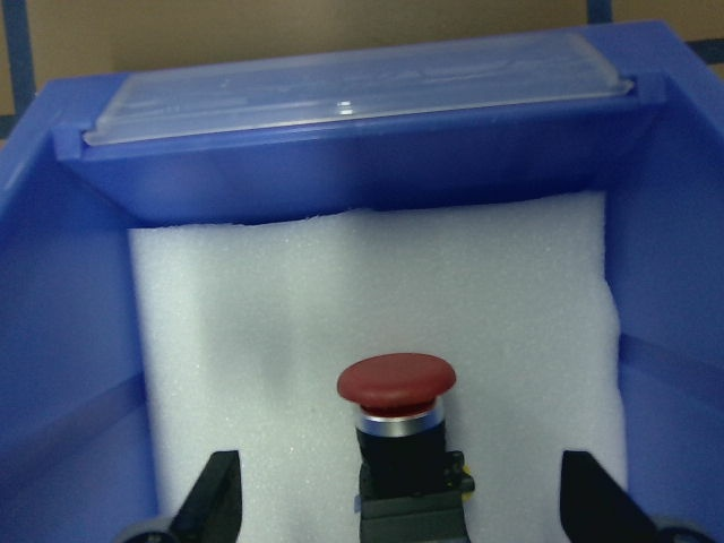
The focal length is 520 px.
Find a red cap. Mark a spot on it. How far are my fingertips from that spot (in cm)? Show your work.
Where the fingertips would meet: at (405, 461), depth ≈ 16.0 cm
Red cap: at (401, 384), depth ≈ 15.9 cm
Ahead = object depth - fingertip depth = 15.9 - 16.0 = -0.1 cm
Right of the fingertips ≈ -0.2 cm
Down from the fingertips ≈ -2.4 cm
Total distance = √(ahead² + right² + down²) = √((-0.1)² + (-0.2)² + (-2.4)²) = 2.4 cm
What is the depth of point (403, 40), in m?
0.21
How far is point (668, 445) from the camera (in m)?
0.16
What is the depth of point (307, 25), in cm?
21.3
